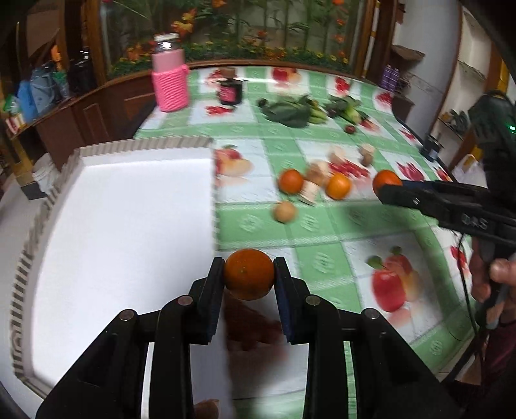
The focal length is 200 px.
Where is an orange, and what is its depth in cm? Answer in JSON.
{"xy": [248, 268], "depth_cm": 10.5}
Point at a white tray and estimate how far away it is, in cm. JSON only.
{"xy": [122, 233], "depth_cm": 18.2}
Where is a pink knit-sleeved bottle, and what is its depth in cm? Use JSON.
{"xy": [171, 70], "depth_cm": 31.5}
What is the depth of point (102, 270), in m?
0.151
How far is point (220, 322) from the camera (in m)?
0.145
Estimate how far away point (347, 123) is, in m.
0.408
